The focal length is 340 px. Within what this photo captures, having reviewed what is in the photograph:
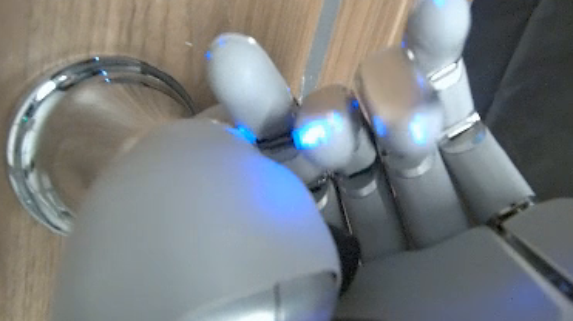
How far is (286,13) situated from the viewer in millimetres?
211

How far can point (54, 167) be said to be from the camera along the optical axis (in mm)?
153

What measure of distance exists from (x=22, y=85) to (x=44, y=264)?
75 millimetres

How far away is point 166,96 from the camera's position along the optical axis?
0.173 meters

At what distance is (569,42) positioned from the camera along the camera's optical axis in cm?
33.8

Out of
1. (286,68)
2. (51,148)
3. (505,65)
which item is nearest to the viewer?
(51,148)

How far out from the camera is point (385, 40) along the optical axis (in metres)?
0.303

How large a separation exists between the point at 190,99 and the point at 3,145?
7.3 cm

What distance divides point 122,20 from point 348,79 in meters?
0.177

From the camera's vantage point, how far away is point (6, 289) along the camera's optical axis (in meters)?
0.165

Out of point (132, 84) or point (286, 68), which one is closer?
point (132, 84)

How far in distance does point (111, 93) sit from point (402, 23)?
255 millimetres

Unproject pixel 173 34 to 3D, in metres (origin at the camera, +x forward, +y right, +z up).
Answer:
(0.170, -0.050, 0.054)

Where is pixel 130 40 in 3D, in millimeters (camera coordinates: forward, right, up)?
(159, -64, 47)

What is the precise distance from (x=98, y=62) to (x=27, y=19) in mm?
24

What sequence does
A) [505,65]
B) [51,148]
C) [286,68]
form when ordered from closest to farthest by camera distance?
[51,148] → [286,68] → [505,65]

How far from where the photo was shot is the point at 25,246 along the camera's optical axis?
163 millimetres

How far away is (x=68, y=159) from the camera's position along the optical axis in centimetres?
15.1

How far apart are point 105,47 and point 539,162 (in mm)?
426

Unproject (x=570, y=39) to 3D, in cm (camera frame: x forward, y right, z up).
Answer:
(33.7, 31.4, 12.4)

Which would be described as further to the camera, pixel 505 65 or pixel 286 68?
pixel 505 65

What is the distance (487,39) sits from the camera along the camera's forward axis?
398 millimetres
